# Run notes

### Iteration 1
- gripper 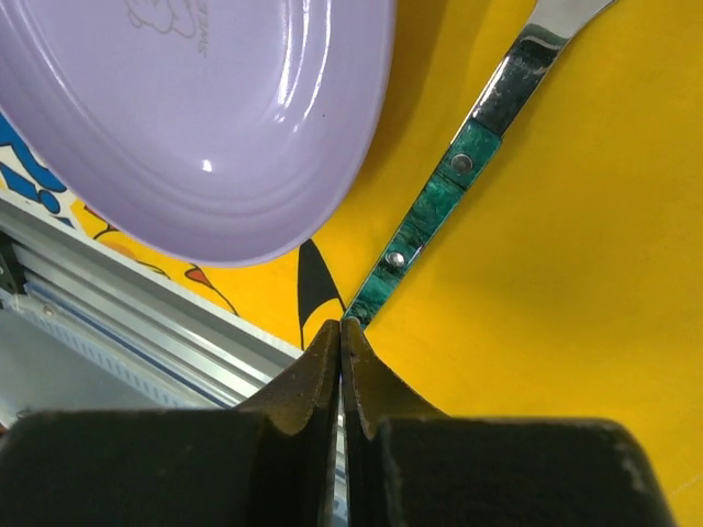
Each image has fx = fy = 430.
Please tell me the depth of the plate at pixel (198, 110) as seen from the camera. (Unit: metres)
0.170 meters
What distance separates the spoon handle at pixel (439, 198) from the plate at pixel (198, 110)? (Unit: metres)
0.103 meters
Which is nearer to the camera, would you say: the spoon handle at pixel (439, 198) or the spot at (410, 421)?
The spot at (410, 421)

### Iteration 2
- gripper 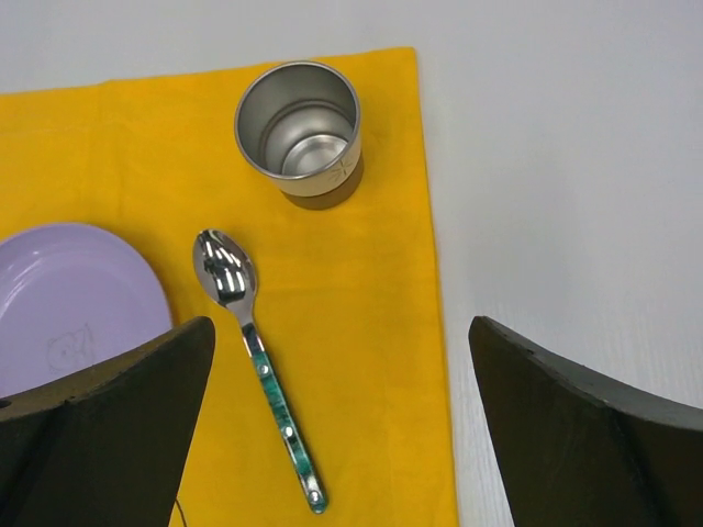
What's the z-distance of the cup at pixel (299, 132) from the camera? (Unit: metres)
0.321 meters
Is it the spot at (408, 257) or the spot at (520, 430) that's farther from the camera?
The spot at (408, 257)
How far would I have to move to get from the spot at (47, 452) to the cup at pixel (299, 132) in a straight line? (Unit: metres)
0.285 meters
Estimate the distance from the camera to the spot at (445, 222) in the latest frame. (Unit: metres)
0.319 meters
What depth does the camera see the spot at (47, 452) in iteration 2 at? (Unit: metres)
0.067 meters
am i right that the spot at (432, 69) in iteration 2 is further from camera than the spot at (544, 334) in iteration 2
Yes
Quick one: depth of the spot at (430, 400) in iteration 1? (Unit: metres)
0.209 meters
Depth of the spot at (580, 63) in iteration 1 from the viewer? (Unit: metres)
0.107 meters
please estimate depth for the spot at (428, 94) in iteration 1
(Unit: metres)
0.129 meters
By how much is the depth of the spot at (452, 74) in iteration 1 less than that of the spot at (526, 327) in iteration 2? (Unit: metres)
0.176 meters
